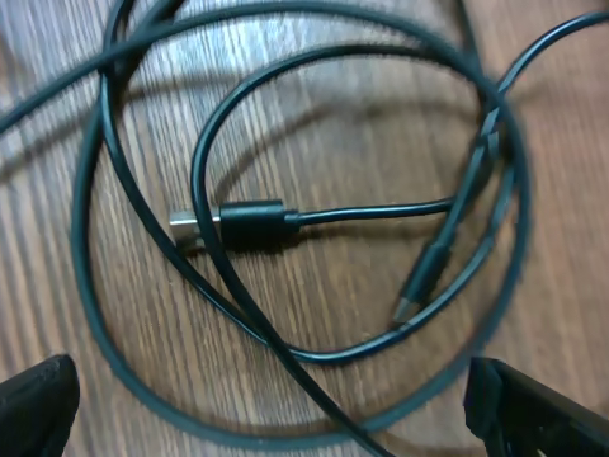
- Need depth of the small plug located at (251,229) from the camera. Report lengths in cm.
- 11.0 cm, roughly.
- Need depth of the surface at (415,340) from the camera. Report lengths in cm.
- 11.9 cm, roughly.
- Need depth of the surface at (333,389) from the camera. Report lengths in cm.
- 11.6 cm, roughly.
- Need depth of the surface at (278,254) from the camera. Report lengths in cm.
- 11.5 cm, roughly.
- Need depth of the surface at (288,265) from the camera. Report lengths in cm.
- 11.6 cm, roughly.
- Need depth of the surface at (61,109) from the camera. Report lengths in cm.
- 10.9 cm, roughly.
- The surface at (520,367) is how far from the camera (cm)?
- Depth: 12.4 cm.
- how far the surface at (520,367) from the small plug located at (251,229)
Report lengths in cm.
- Around 8.8 cm.
